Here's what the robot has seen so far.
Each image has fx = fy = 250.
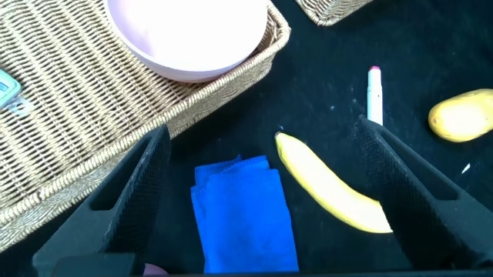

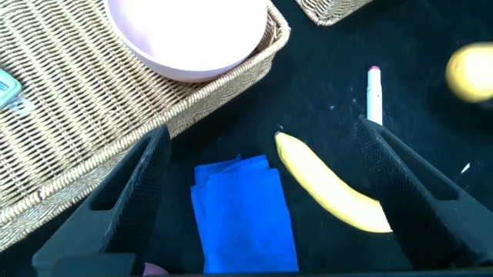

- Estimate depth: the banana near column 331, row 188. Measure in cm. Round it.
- 27 cm
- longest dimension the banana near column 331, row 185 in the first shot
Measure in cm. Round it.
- 15 cm
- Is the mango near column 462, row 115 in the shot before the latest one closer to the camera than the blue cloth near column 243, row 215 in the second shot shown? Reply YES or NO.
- NO
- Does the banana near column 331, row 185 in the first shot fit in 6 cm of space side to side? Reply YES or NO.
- YES
